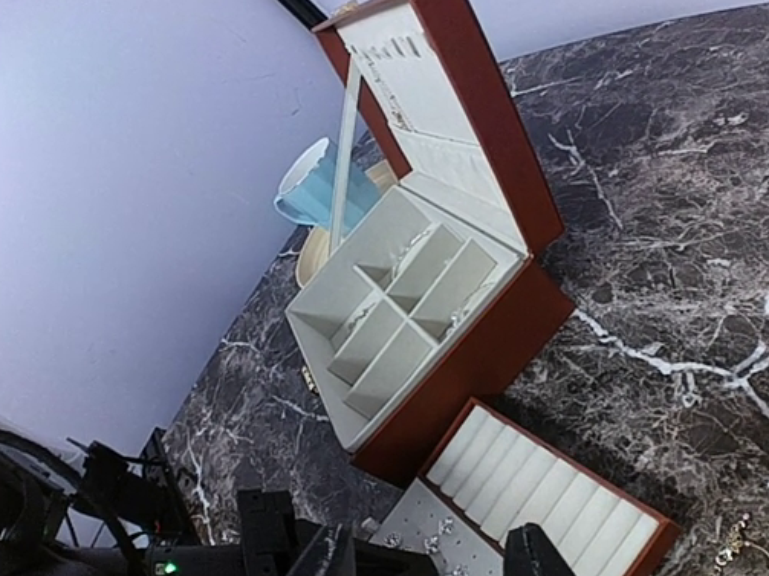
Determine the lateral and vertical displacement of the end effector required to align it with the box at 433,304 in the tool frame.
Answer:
Right by 0.1 in / down by 4.0 in.
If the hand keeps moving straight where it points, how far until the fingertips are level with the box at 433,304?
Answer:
11.6 in.
